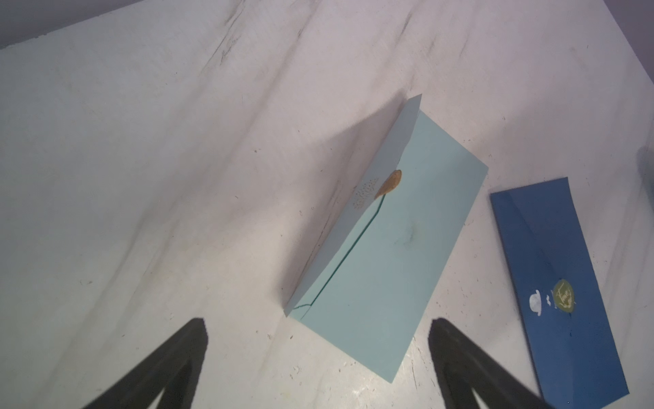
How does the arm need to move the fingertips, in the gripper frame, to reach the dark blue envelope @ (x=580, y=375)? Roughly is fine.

Approximately 26 centimetres right, 16 centimetres down and 7 centimetres forward.

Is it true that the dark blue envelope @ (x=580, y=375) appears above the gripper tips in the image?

No.

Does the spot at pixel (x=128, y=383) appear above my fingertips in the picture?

No.

